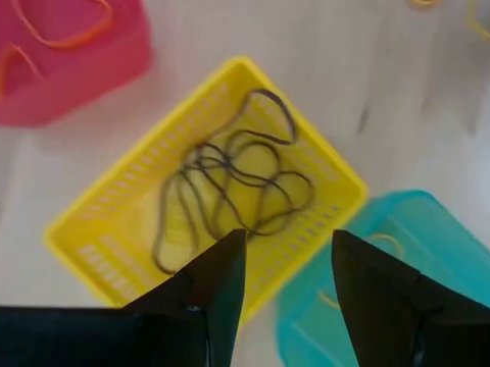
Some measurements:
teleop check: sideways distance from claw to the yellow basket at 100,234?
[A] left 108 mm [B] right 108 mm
[A]
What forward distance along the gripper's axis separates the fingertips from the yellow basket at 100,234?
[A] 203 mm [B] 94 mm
[B]
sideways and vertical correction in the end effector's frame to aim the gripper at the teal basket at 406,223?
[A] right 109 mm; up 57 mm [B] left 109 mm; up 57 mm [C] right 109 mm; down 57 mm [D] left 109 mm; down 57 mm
[C]
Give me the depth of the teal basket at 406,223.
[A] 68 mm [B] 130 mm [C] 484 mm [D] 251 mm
[D]
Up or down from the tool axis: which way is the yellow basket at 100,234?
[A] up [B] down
[B]
